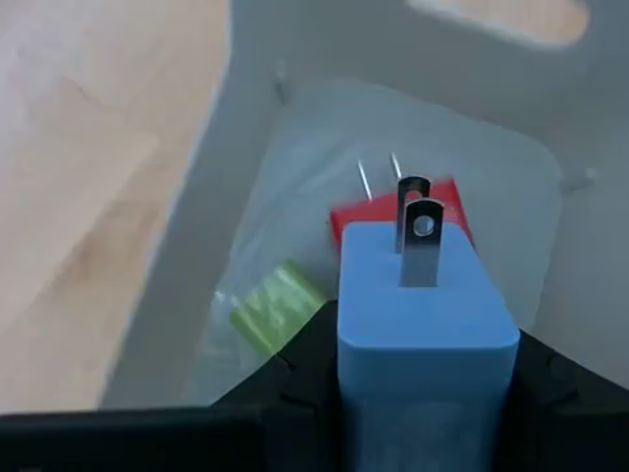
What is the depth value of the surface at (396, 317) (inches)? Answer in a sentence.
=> The surface at (396, 317) appears at a camera distance of 2.7 in.
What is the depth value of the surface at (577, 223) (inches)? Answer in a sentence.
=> The surface at (577, 223) appears at a camera distance of 6.0 in.
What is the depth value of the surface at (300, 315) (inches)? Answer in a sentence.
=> The surface at (300, 315) appears at a camera distance of 5.5 in.
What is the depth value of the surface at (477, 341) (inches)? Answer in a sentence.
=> The surface at (477, 341) appears at a camera distance of 2.4 in.
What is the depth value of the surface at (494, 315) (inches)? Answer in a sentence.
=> The surface at (494, 315) appears at a camera distance of 2.6 in.
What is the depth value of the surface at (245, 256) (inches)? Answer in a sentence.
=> The surface at (245, 256) appears at a camera distance of 6.7 in.
